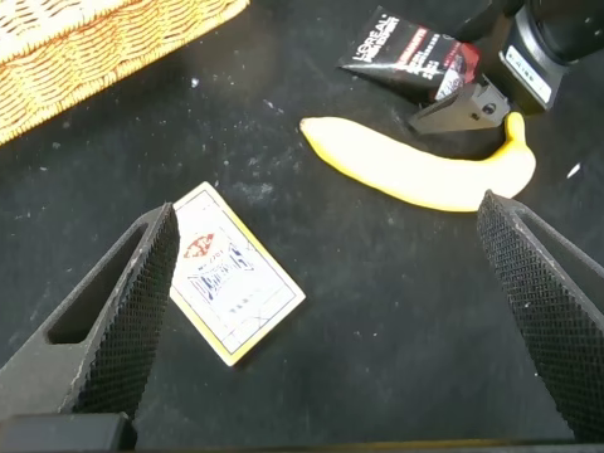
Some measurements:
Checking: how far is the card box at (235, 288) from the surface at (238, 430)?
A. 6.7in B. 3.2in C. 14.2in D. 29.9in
B.

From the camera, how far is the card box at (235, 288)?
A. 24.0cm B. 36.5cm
A.

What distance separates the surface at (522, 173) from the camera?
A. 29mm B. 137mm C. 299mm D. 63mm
C.

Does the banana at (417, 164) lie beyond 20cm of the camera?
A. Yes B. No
A.

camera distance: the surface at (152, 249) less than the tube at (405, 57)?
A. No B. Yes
B.

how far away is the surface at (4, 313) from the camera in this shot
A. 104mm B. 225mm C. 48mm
B.

